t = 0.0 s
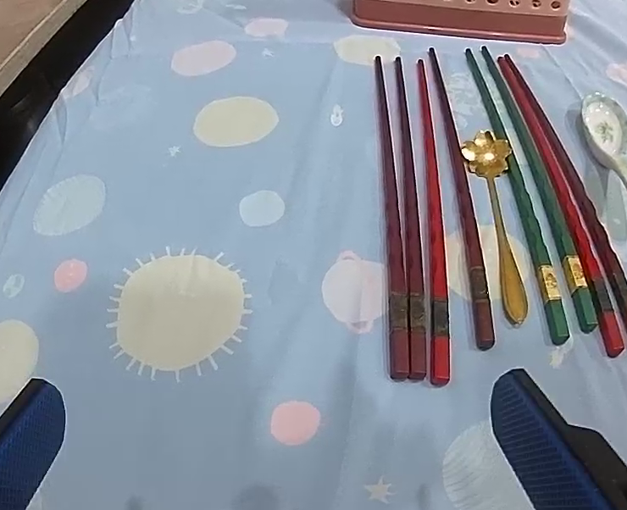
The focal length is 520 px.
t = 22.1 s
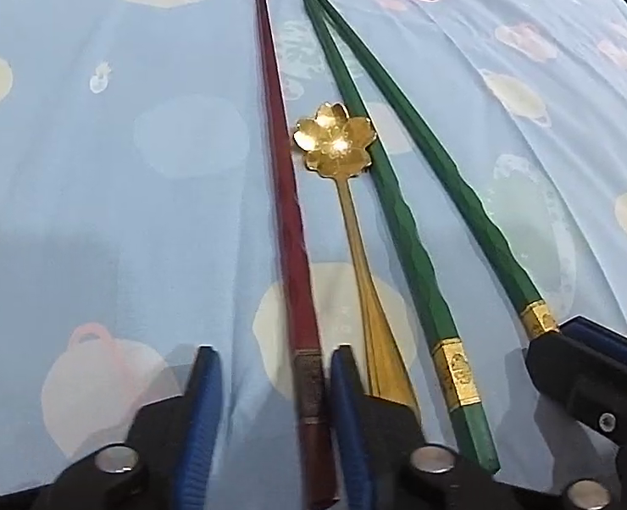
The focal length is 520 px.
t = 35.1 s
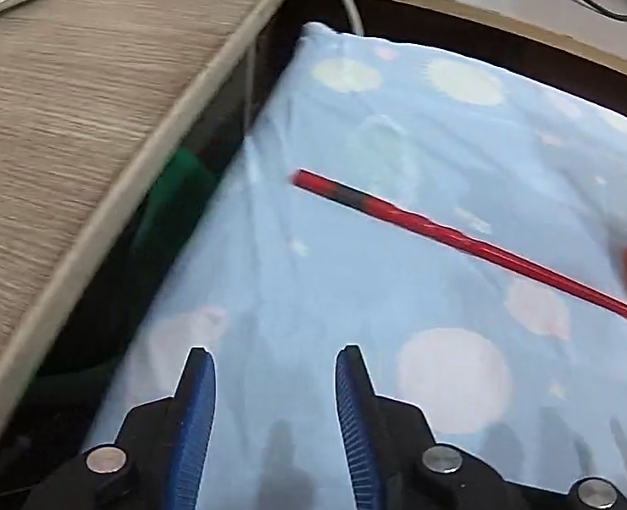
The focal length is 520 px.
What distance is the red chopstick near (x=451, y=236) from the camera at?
Approx. 24.7 centimetres
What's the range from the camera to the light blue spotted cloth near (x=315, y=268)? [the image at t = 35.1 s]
Approx. 22.4 centimetres
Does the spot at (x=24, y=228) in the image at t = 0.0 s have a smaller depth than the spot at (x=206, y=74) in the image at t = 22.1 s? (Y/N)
N
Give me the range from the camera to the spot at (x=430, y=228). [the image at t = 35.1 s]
Approx. 24.8 centimetres
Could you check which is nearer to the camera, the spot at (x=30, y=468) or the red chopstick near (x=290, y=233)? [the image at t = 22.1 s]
The spot at (x=30, y=468)
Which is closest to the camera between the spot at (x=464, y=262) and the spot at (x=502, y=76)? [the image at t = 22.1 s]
The spot at (x=464, y=262)
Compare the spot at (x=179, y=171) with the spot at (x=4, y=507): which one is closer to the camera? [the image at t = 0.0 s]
The spot at (x=4, y=507)
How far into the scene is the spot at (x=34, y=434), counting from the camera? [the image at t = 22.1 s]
Approx. 10.6 centimetres
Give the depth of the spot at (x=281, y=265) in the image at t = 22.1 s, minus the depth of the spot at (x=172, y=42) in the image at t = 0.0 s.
-23.3 centimetres
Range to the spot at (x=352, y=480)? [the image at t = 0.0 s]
Approx. 18.4 centimetres
